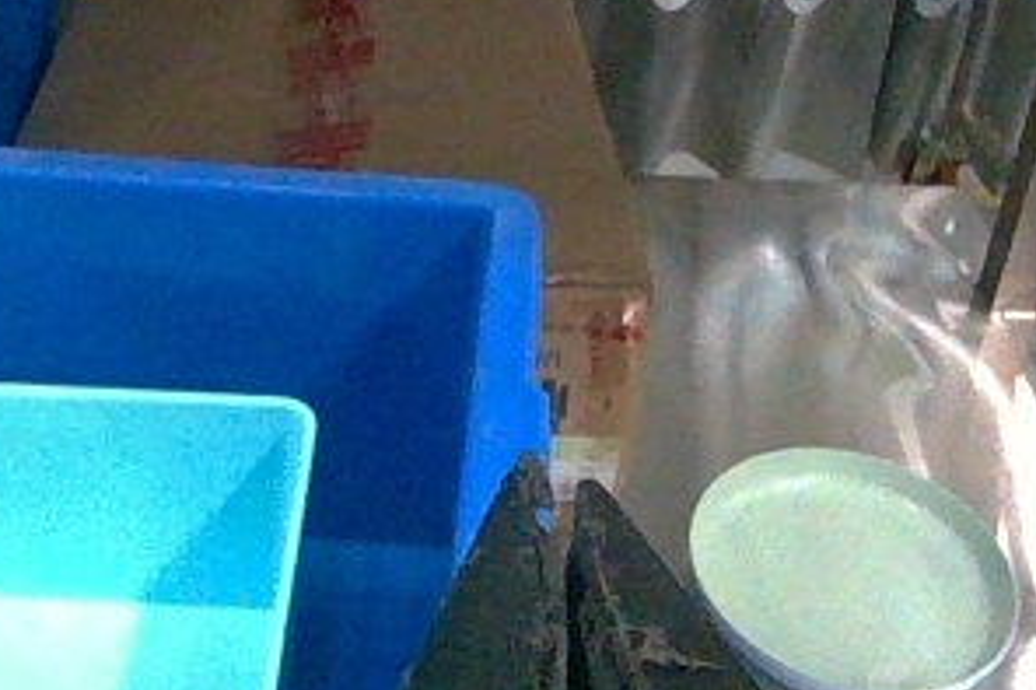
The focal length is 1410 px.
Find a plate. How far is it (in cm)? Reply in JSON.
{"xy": [859, 583], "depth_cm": 81.6}
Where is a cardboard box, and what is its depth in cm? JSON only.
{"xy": [439, 68], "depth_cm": 97.4}
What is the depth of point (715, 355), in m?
0.995
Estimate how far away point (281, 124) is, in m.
0.903
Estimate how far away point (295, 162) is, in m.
0.866
